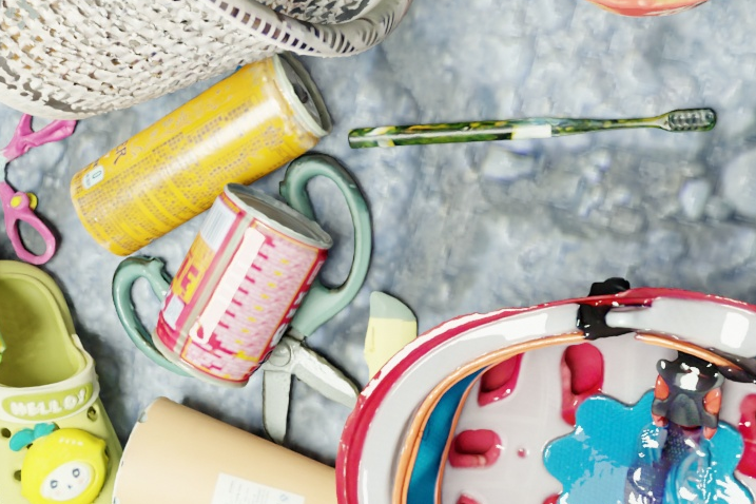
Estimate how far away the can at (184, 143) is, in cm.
54.5
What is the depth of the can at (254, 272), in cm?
51.8
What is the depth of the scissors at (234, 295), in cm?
56.0
